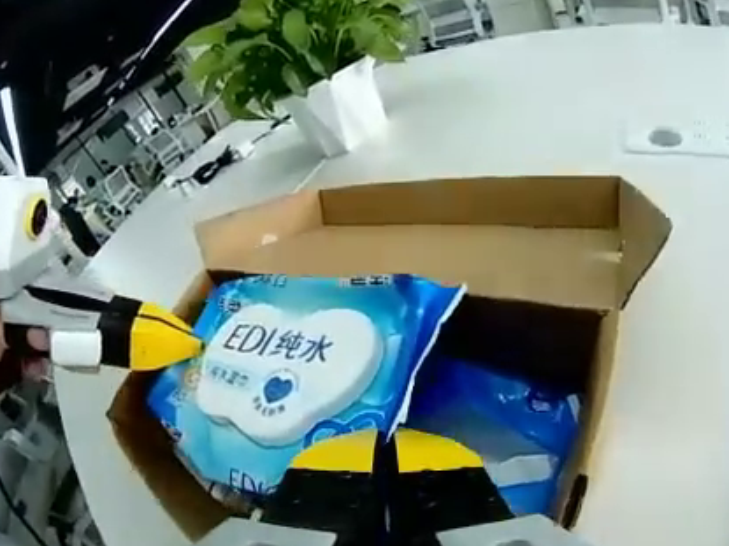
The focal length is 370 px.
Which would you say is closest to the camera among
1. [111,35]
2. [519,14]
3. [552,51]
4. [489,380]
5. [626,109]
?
[489,380]

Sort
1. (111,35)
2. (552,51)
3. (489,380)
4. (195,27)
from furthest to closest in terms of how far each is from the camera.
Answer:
(195,27) > (111,35) > (552,51) > (489,380)

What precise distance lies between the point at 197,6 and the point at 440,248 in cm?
647.2

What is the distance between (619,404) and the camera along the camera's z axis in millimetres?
160

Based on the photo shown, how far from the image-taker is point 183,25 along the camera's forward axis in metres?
4.506

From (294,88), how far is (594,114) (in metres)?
0.392

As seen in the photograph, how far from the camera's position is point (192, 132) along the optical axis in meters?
5.014

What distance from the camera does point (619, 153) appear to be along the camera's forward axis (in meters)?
0.291

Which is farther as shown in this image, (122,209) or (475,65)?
(122,209)

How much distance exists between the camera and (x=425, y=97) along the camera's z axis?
0.618m

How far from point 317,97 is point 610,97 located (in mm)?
409

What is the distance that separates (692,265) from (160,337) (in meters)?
0.350

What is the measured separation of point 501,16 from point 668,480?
10.496 feet

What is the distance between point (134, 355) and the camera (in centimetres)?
18.0

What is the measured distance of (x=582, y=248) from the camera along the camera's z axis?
0.193m

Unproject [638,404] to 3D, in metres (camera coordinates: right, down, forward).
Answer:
(0.150, 0.074, 0.153)

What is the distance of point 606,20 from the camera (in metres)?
1.232

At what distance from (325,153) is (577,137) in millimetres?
393

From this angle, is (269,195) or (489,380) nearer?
(489,380)

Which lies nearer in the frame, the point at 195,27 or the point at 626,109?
the point at 626,109

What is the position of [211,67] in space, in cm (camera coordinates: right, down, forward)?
(-23.4, -30.6, 45.9)

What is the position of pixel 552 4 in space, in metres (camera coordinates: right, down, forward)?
(1.560, -2.303, 2.225)

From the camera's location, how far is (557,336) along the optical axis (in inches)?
5.37
